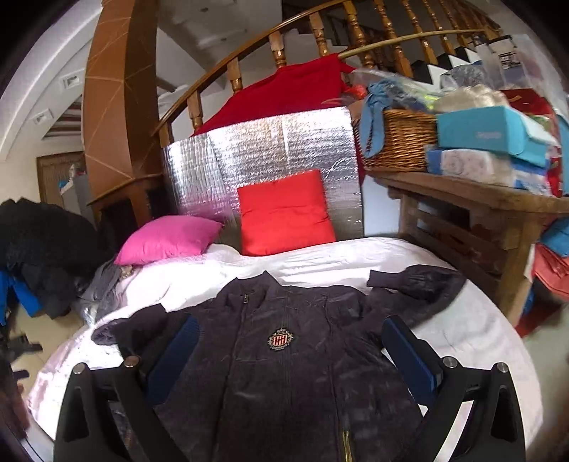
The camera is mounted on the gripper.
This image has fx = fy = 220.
Prompt: So how far away from us is the red cushion seen at (286, 213) in this picture? [cm]
Response: 96.8 cm

Prompt: Depth reading at the pink cushion seen at (167, 240)? [cm]
Response: 69.4 cm

Prompt: what depth is the spot at pixel (246, 152) at
[cm]
Response: 101.7 cm

Prompt: please estimate depth for the spot at pixel (427, 355)
[cm]
Response: 7.0 cm

Prompt: By how much does the camera's distance to the spot at pixel (135, 127) exceed its distance to the spot at pixel (397, 269)? [cm]
Response: 24.3 cm

Prompt: Which is the more faraway one, the spot at pixel (324, 429) or the spot at pixel (213, 152)?
Response: the spot at pixel (213, 152)

Prompt: Estimate the distance between the camera and the spot at pixel (227, 189). [cm]
Response: 109.2 cm

